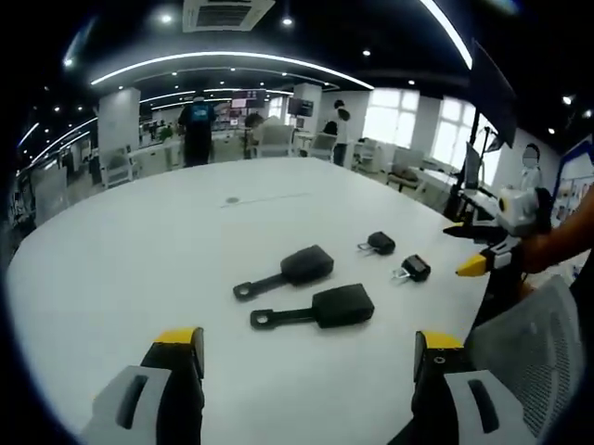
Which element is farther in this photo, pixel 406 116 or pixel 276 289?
pixel 406 116

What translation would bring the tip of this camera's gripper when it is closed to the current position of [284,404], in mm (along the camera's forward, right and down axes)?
(27, -25, 104)

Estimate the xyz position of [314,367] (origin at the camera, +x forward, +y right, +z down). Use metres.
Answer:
(0.184, 0.008, 0.141)

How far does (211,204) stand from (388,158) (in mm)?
4779

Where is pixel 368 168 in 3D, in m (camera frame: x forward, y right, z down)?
(4.235, 1.456, -1.669)

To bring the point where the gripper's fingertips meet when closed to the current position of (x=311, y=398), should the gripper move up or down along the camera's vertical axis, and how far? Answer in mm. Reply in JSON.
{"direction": "down", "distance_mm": 103}

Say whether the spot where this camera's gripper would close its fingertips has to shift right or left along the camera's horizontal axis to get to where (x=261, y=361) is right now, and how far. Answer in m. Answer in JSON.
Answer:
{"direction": "left", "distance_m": 0.053}

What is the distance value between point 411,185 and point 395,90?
3555 mm

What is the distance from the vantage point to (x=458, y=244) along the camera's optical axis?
0.490 meters

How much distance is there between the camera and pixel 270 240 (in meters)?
0.384

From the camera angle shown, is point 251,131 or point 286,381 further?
point 251,131

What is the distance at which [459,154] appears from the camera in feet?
10.081

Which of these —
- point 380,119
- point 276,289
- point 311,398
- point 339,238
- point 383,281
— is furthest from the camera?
point 380,119

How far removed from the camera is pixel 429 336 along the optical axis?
3.38 inches

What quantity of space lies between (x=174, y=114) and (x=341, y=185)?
232.51 inches

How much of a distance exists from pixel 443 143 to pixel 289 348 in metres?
5.073

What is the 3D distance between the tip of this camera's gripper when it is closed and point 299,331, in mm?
123

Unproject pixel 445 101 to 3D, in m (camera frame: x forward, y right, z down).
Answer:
(2.906, 3.307, -3.284)

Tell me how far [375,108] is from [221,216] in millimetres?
6004

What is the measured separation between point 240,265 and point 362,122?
243.52 inches

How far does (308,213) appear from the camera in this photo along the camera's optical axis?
1.669ft

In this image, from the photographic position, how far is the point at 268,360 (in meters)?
0.186

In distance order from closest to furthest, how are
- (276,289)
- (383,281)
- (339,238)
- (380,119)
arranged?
1. (276,289)
2. (383,281)
3. (339,238)
4. (380,119)

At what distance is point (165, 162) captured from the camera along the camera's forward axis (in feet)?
6.833

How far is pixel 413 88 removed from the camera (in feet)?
11.289

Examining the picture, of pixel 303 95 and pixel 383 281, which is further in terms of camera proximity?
pixel 303 95

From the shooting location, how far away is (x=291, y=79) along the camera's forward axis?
4.723 m
